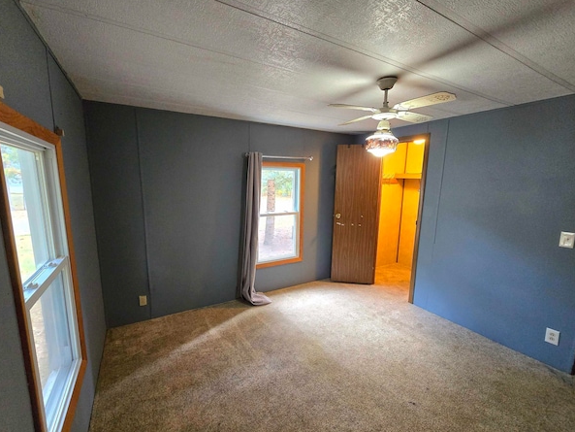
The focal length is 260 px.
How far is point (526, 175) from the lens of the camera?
2.45 m

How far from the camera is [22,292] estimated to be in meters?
0.89

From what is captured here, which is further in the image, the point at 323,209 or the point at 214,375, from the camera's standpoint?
the point at 323,209

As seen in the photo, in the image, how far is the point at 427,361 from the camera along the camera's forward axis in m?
2.35

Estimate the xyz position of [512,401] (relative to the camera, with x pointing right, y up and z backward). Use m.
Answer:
(1.65, -1.36, -1.94)

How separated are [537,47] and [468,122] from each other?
59.6 inches

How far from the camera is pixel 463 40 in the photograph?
138cm

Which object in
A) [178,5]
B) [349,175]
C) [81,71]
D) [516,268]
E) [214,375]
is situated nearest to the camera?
[178,5]

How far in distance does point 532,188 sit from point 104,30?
338 cm

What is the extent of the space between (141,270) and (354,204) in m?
2.97

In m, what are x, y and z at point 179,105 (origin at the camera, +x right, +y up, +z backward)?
(-1.07, 1.10, -2.60)

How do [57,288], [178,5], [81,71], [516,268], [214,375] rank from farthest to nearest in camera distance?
[516,268] → [214,375] → [81,71] → [57,288] → [178,5]

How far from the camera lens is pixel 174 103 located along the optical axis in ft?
8.33

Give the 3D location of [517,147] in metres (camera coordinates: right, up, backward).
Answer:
(2.14, 0.64, -2.50)

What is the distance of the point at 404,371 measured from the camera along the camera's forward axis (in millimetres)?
2224

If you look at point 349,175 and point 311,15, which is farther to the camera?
point 349,175

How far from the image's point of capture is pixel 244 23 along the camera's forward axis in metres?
1.25

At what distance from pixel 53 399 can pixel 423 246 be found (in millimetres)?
3597

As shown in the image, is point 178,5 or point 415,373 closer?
point 178,5

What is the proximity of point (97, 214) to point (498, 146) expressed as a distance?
13.2 feet

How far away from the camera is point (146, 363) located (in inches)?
87.4

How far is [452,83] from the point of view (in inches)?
76.6

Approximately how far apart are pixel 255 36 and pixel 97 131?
2.03m
